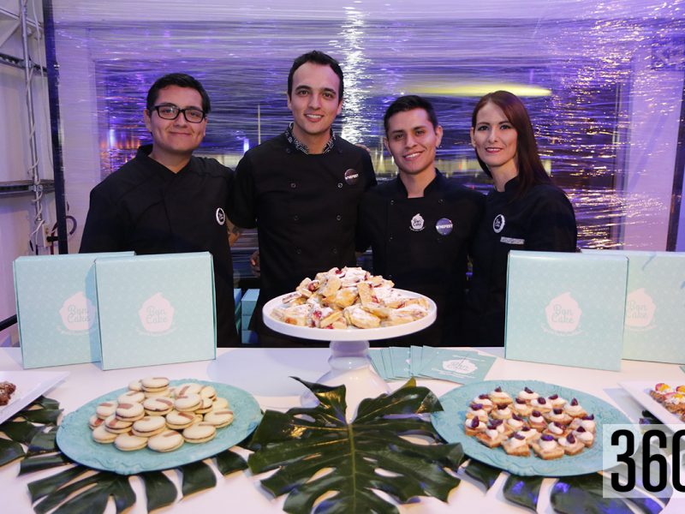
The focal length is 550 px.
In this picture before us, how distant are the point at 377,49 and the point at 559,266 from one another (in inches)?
84.3

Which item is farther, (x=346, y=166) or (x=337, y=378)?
(x=346, y=166)

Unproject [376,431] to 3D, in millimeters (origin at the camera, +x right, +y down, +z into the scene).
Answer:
(67, 343, 1082)

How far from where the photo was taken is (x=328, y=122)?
2369mm

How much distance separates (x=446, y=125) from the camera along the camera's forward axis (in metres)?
3.31

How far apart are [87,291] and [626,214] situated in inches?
118

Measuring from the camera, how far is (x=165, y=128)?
7.25ft

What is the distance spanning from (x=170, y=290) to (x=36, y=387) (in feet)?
1.29

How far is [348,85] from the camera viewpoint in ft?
10.6

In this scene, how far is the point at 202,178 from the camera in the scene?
7.66ft

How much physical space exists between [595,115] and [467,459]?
2782 millimetres

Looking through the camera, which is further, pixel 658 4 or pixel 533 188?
pixel 658 4

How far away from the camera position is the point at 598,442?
3.41 ft

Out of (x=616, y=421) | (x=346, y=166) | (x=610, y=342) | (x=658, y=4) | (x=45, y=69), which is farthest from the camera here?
(x=45, y=69)

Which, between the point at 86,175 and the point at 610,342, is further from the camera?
the point at 86,175

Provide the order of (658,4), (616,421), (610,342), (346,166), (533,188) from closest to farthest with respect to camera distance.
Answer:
(616,421), (610,342), (533,188), (346,166), (658,4)

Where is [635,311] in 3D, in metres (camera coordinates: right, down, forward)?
(0.80, 0.15, 1.51)

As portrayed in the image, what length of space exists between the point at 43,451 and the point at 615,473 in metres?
1.03

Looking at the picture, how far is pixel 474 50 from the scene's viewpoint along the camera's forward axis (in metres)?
3.18

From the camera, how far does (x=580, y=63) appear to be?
10.3 feet

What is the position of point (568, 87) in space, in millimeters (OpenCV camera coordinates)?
(1304, -977, 3180)

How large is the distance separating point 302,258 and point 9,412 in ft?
4.61

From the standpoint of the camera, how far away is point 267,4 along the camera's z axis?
3156mm
